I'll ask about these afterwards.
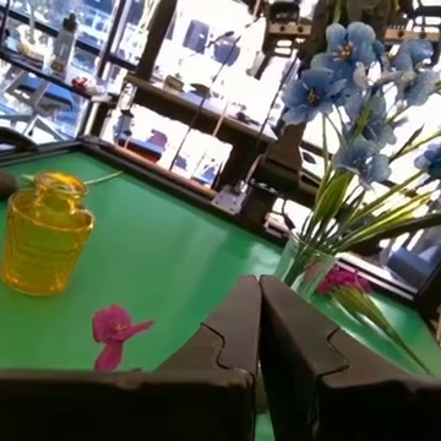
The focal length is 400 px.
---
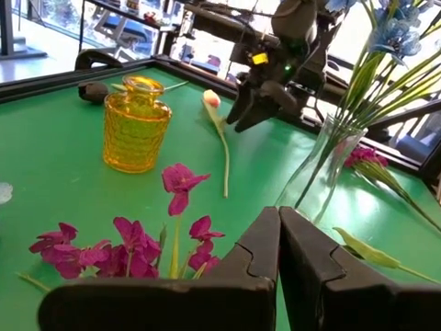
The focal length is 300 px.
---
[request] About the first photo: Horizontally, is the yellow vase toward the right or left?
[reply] left
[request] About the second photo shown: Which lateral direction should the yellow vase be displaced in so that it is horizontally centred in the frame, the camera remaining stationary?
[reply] right
